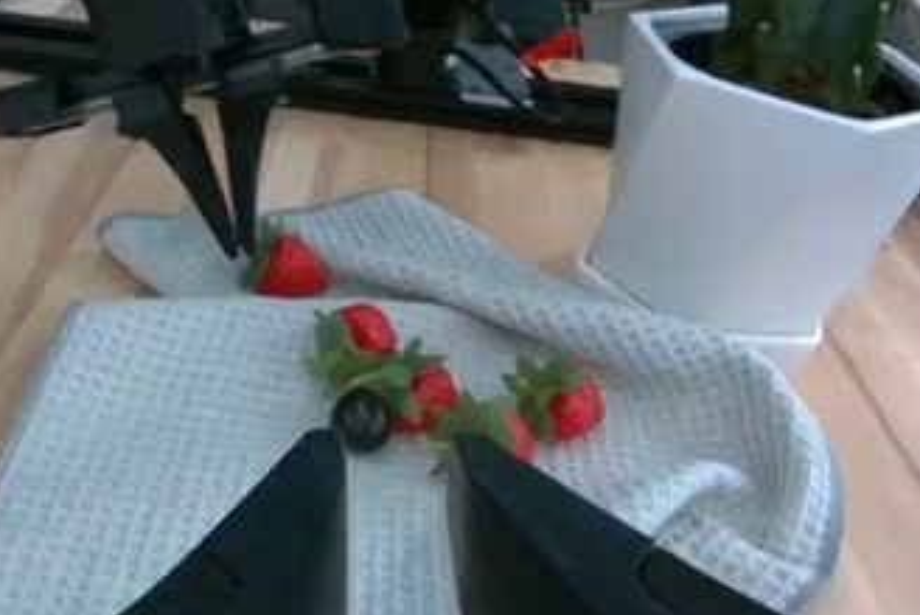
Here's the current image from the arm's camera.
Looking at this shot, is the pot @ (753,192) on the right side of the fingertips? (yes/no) yes
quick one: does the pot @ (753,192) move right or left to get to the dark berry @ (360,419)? left
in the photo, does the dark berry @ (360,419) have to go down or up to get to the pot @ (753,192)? up
